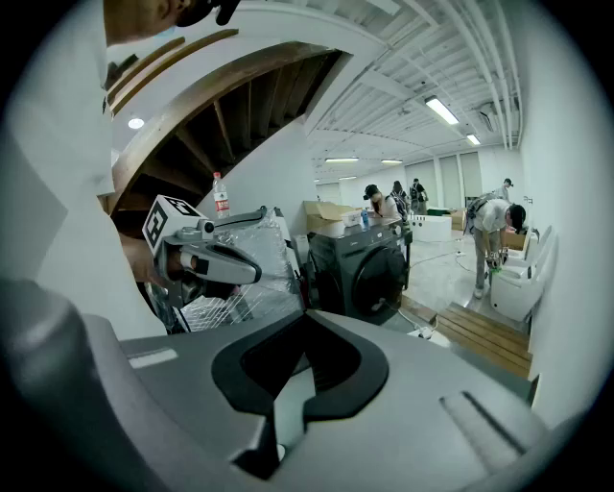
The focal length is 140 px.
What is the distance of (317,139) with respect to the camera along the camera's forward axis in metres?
3.15

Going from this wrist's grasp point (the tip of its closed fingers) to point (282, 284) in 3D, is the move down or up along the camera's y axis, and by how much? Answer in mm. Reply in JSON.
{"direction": "down", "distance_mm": 172}

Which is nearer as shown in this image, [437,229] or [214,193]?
[214,193]

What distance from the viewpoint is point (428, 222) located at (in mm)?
3054

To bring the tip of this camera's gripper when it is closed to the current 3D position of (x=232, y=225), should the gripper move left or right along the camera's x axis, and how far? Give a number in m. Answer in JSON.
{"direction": "left", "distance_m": 0.327}

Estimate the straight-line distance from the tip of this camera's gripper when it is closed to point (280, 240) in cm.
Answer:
66.3

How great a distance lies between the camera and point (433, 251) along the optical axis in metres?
2.66

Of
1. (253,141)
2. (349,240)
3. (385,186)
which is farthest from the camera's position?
(385,186)

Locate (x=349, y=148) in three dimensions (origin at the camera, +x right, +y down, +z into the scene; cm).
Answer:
(126.7, -281.3, 383.8)

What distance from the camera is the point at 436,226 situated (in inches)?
113.65

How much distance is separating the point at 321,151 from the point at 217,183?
13.801 feet

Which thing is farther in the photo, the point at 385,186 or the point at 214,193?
the point at 385,186

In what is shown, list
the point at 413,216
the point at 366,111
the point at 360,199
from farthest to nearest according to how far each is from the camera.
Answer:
the point at 360,199
the point at 413,216
the point at 366,111

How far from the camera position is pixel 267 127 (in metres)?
1.43

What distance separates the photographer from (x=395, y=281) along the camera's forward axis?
40.01 inches

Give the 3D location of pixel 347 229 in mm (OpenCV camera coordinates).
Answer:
(276, -86, 974)

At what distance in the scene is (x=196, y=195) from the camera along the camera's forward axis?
1.40 m

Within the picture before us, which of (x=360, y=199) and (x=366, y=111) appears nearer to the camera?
(x=366, y=111)

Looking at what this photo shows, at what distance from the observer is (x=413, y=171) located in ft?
15.14

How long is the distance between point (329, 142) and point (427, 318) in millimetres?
4116

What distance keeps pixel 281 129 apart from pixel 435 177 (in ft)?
17.79

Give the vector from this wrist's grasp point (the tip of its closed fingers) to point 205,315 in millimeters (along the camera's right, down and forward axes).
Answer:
(-453, 281, 424)

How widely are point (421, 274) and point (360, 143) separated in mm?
3685

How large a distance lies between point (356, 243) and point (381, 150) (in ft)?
16.07

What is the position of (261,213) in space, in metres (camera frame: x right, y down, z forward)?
(-0.222, -0.134, 0.669)

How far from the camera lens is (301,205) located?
7.138ft

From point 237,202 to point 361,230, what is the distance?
1638 millimetres
